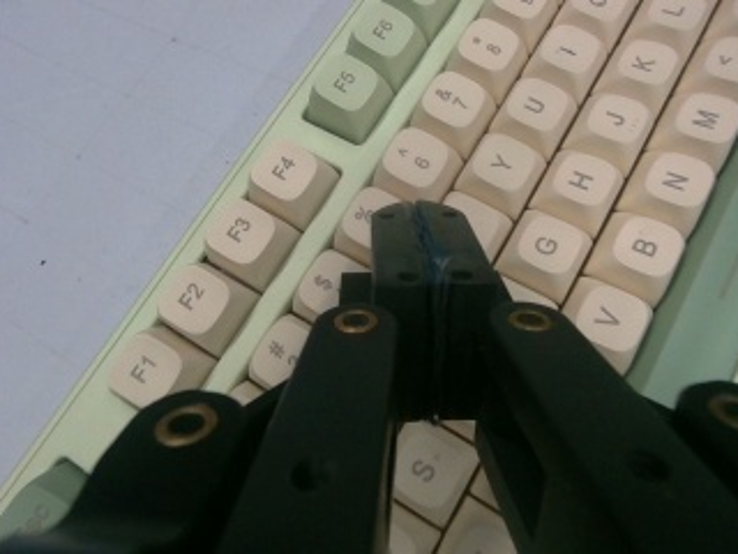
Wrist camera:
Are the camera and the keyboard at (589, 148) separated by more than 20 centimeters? No.
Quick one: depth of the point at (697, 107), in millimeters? The camera is 118 millimeters from the point at (697, 107).
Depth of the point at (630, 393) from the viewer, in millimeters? The camera is 61 millimeters from the point at (630, 393).
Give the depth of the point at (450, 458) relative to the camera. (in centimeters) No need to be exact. Looks like 10 centimeters.
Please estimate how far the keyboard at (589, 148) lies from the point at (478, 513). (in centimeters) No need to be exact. My estimate is 9 centimeters.
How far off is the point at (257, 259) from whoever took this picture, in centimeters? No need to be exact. About 12 centimeters.
